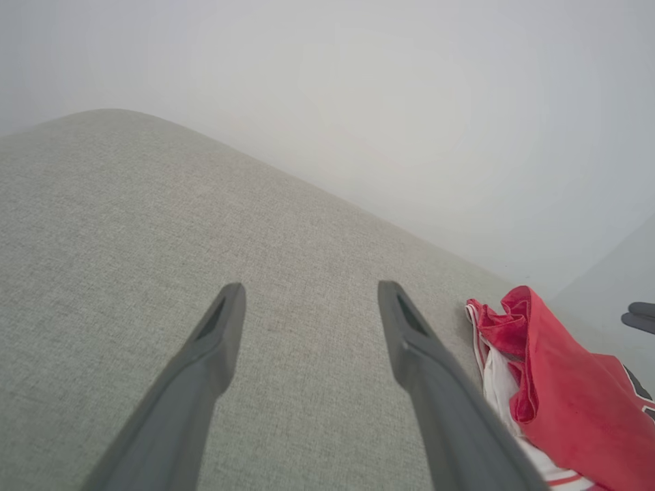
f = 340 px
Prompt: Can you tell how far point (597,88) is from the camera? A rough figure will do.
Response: From the lens, point (597,88) is about 550 millimeters away.

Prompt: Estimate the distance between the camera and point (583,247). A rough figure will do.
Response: The camera sees point (583,247) at a depth of 743 millimeters.

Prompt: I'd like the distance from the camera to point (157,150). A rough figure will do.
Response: In this image, the depth of point (157,150) is roughly 357 millimeters.

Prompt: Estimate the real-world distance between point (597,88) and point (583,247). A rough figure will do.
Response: The real-world distance between point (597,88) and point (583,247) is approximately 349 millimeters.

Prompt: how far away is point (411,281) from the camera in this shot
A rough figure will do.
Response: The camera sees point (411,281) at a depth of 341 millimeters.

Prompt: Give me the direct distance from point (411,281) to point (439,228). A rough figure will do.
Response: Point (411,281) and point (439,228) are 429 millimeters apart.

